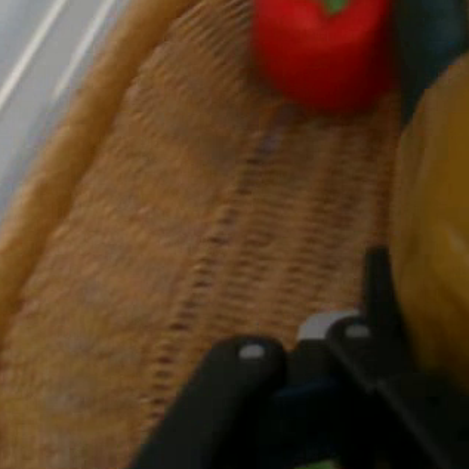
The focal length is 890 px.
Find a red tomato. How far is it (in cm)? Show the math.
Position in the image: (321, 33)
Edges: (253, 24), (389, 24)
Apparent size = 389 - 253 = 136 px
Physical size: about 6.1 cm
Depth = focal length * physical size / apparent size = 890 * 6.1 / 136 = 39.9 cm
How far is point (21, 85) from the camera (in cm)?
50.5
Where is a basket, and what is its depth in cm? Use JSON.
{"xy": [191, 213], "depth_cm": 39.9}
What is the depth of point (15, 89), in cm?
50.4
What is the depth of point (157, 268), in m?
0.38
